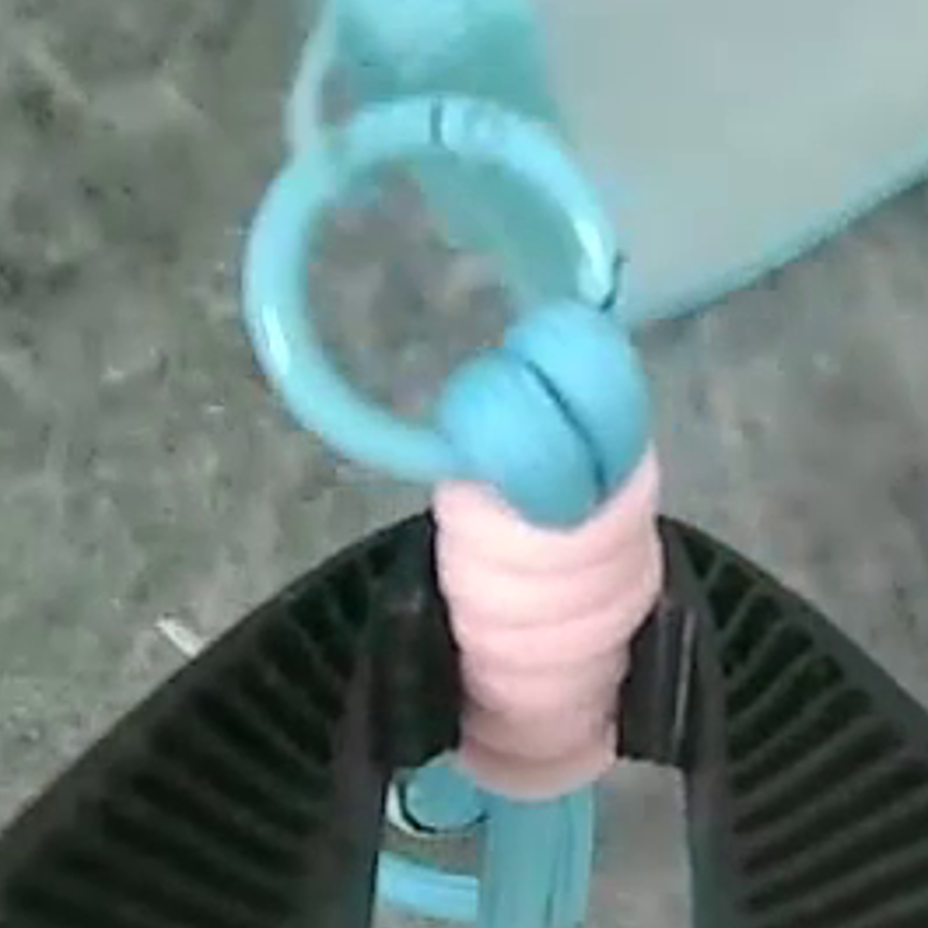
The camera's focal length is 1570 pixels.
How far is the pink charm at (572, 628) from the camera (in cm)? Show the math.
Actual size ≈ 1.4 cm
Opposite edges: (457, 644), (641, 620)
Apparent size = √((641 − 457)² + (644 − 620)²) = 186 px
Distance = focal length × actual size ÷ apparent size = 1570 × 1.4 ÷ 186 = 11.8 cm
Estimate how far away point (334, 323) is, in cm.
21.0
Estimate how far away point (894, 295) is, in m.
0.223
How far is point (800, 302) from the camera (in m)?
0.220
